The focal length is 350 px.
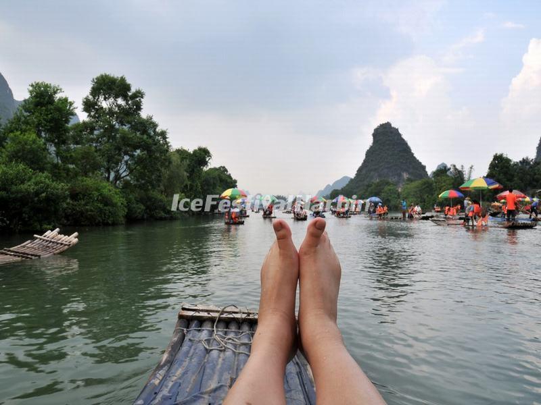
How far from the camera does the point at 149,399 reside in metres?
2.05

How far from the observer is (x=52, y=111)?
21391 millimetres

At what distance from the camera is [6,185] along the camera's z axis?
1455cm

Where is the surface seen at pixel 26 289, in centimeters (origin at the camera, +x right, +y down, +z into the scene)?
(-422, 152, 599)

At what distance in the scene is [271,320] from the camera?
2.20 metres

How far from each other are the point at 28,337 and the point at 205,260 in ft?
18.6

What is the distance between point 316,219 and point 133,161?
31475mm

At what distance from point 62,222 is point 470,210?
83.2 feet

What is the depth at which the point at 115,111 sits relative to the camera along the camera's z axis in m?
30.5

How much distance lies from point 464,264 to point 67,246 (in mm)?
10900

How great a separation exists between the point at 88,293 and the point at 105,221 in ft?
66.5

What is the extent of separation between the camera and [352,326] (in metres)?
4.25

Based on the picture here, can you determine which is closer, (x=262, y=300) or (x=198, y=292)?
(x=262, y=300)

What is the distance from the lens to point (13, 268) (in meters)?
7.83

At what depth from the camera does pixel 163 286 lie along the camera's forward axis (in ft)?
20.9

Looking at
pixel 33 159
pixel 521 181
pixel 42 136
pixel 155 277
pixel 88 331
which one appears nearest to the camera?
pixel 88 331

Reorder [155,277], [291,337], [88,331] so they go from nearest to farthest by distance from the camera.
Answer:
[291,337]
[88,331]
[155,277]

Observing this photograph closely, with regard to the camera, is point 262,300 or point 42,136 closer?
point 262,300

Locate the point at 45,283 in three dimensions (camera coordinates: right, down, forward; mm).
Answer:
(-4208, 1512, 6469)

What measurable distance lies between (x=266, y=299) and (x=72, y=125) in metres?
31.8

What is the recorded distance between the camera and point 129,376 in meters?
2.96

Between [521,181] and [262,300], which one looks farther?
[521,181]

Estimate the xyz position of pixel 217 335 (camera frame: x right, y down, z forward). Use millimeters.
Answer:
(-466, 1167, 3037)
